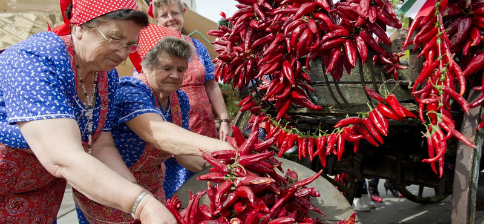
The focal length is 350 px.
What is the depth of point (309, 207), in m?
1.438
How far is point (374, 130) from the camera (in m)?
1.473
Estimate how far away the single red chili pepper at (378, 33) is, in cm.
139.6
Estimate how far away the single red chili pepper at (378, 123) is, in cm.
144.5
